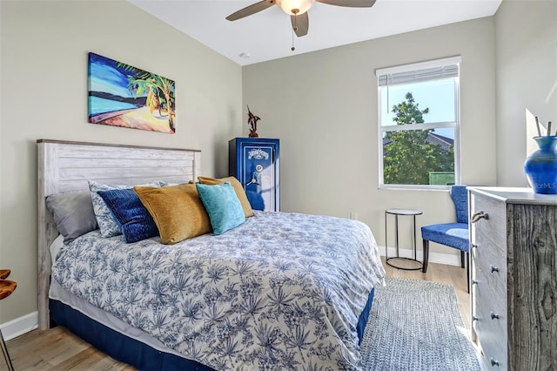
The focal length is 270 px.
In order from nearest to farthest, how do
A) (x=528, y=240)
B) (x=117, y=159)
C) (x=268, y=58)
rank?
(x=528, y=240) < (x=117, y=159) < (x=268, y=58)

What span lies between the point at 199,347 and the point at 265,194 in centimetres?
253

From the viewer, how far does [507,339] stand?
39.6 inches

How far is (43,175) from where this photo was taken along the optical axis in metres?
1.93

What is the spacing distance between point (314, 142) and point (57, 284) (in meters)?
3.18

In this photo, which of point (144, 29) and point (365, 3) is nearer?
point (365, 3)

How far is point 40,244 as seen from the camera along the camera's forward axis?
195 centimetres

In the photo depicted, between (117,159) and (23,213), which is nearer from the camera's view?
(23,213)

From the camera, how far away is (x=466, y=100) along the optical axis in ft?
10.2

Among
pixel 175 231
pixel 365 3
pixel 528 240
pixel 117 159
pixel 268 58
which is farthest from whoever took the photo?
pixel 268 58

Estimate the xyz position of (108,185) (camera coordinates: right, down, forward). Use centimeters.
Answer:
(-139, 0, 217)

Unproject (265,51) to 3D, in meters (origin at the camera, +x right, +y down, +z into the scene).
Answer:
(-0.18, -1.91, 3.79)

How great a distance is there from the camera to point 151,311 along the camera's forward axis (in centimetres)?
141

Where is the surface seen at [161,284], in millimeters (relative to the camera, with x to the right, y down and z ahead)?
(-627, 529, 1420)

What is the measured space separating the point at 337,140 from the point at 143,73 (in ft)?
8.17

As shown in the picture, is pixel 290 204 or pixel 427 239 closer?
pixel 427 239

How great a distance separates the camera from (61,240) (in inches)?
76.2

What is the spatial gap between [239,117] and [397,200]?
2.69m

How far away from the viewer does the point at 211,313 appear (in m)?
1.27

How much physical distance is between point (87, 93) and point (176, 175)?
113cm

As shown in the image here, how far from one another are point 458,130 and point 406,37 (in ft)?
4.30

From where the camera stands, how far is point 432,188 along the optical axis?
10.9ft

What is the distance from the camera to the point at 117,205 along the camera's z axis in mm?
1836
